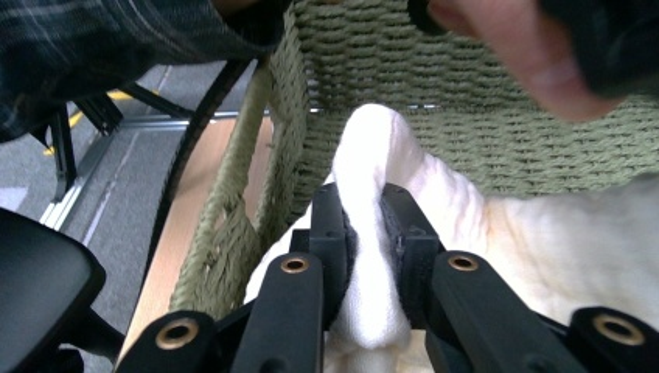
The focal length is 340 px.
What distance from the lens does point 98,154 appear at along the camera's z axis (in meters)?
1.226

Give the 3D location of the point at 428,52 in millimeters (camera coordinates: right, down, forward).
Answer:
(78, -105, 263)

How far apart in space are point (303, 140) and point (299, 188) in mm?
49

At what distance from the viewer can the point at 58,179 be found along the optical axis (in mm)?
1160

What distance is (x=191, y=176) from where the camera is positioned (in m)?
0.279

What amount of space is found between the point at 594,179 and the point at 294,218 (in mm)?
225

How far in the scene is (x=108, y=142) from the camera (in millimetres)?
1257

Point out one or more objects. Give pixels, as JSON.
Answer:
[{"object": "white cloth", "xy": [373, 156]}]

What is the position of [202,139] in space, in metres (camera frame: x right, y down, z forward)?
(-0.113, -0.042, 0.304)

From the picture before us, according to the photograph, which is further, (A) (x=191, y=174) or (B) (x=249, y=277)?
(A) (x=191, y=174)

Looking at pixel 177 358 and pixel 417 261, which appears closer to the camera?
pixel 177 358

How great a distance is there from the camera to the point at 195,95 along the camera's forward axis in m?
1.350

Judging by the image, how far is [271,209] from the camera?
20.4cm

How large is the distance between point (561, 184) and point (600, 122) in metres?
0.080

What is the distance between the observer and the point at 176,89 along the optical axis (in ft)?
4.540

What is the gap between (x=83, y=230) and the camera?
3.457 feet

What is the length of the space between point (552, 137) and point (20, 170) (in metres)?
1.637

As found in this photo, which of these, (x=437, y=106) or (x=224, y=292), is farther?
(x=437, y=106)
